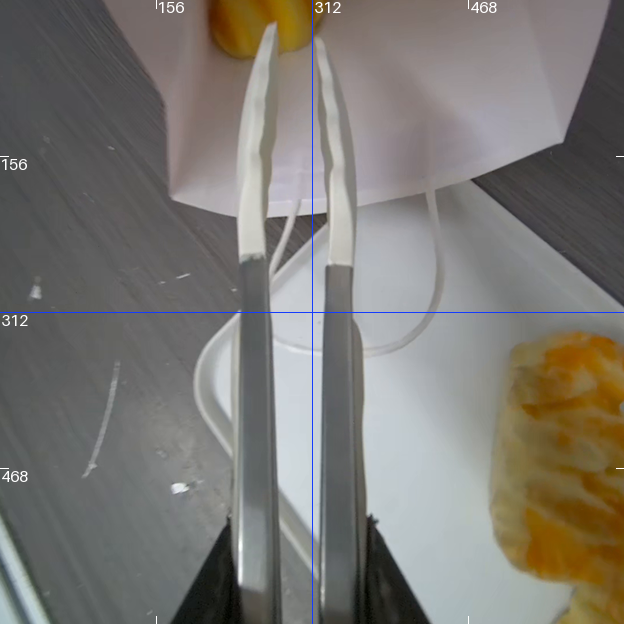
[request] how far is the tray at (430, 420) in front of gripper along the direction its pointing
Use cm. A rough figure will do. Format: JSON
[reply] {"result_cm": 12}
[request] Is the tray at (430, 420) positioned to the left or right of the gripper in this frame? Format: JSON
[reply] {"result": "right"}
